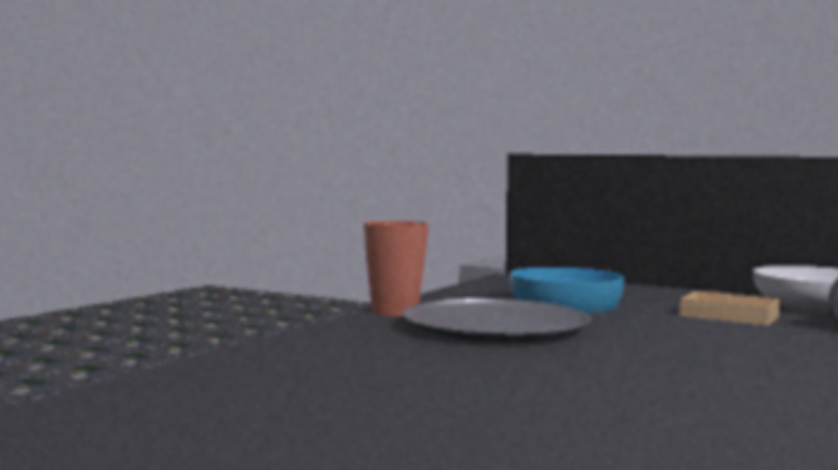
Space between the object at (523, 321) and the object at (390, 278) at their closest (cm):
1.7 cm
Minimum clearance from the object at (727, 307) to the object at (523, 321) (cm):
15.4 cm
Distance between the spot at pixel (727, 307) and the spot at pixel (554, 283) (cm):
20.3 cm
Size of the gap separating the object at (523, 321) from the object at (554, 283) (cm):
2.9 cm
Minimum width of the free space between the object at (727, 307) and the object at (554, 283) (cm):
7.3 cm
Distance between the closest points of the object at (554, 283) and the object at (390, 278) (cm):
12.6 cm
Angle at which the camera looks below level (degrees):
5°
